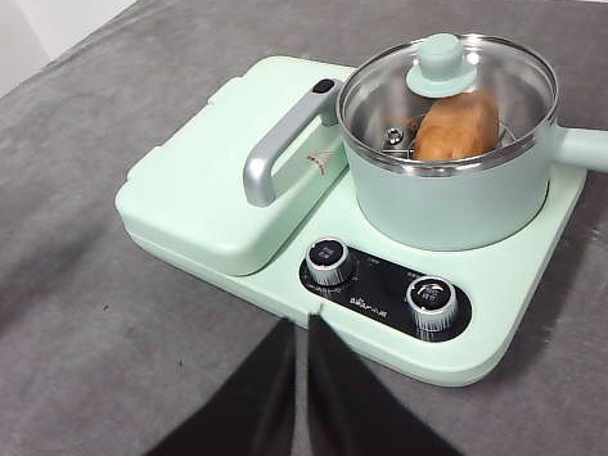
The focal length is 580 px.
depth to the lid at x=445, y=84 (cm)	39.8
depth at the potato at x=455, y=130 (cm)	40.7
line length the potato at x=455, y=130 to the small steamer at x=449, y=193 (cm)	4.8
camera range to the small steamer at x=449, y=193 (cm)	39.3
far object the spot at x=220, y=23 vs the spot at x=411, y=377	spot at x=220, y=23
